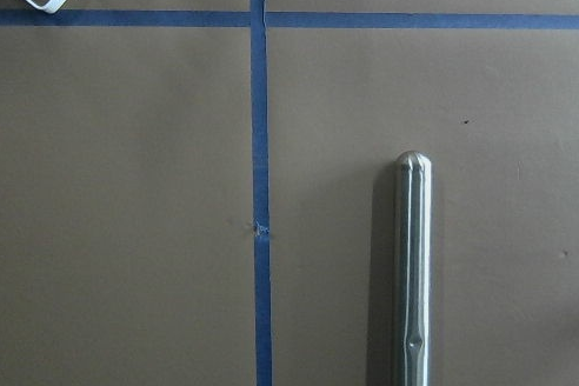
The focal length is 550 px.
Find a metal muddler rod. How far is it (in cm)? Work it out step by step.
Pixel: (414, 167)
Endpoints: (395, 278), (429, 279)
Span in the image = sqrt((429 - 395)^2 + (279 - 278)^2) = 34 px
Physical span ≈ 2.2 cm
Depth = focal length * physical span / span in the image = 550 * 2.2 / 34 = 35.6 cm
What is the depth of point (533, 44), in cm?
36.9
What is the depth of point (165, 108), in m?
0.34
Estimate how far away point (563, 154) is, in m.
0.37
